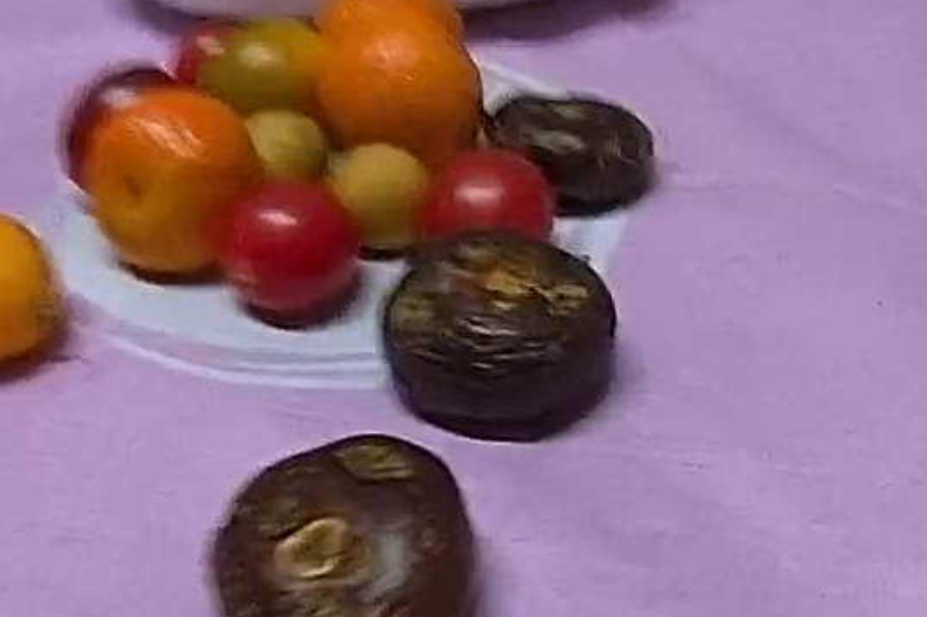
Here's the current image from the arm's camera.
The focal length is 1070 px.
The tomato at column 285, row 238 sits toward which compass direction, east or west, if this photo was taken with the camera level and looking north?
west

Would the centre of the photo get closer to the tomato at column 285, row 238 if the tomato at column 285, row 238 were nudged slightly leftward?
no

